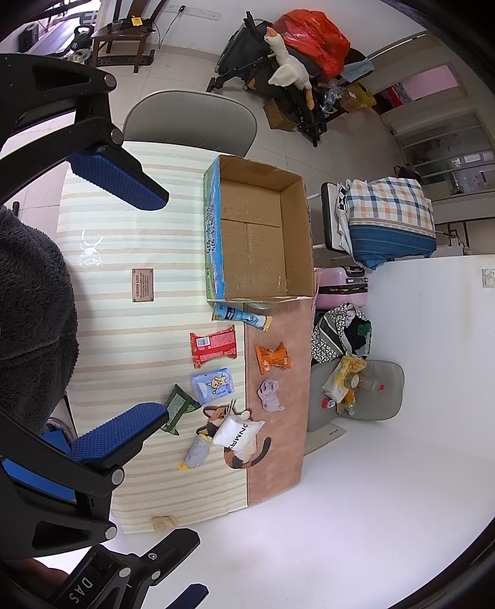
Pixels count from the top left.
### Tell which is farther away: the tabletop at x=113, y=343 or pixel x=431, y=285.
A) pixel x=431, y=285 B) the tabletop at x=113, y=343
A

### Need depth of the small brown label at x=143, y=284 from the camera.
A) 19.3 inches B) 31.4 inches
A

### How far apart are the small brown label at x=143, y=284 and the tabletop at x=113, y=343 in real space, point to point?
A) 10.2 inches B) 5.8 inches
B

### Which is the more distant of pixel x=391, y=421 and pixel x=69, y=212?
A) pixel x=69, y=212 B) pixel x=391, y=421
B

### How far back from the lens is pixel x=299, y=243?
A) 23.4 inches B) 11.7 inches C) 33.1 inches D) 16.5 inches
A

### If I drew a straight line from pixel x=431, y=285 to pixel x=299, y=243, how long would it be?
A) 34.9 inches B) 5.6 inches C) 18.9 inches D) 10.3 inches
A

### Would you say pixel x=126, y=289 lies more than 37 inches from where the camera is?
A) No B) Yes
A

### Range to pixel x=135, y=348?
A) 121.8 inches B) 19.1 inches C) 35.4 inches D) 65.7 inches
B

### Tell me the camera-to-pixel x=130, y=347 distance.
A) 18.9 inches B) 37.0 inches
A

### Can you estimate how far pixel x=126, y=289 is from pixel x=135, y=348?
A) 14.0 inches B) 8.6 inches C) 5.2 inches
C

